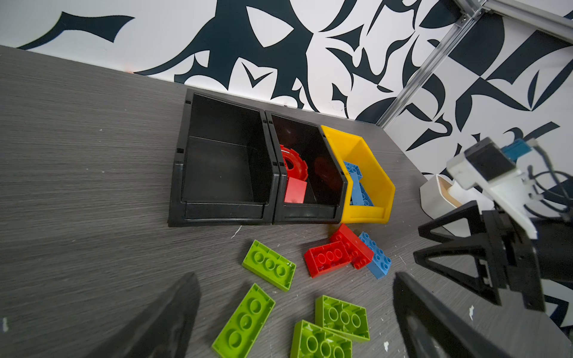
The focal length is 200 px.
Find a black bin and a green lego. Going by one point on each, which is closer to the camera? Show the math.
Black bin: pixel (225, 166), depth ≈ 33.8 cm
Green lego: pixel (235, 339), depth ≈ 19.3 cm
Compare the depths: 19.3 < 33.8
Closer to the camera: green lego
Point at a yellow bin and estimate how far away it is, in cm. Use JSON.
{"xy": [351, 149], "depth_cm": 46.0}
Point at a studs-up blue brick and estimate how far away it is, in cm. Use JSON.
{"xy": [380, 264], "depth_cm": 33.1}
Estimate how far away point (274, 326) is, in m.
0.224
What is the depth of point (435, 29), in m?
0.645
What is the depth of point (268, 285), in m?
0.249
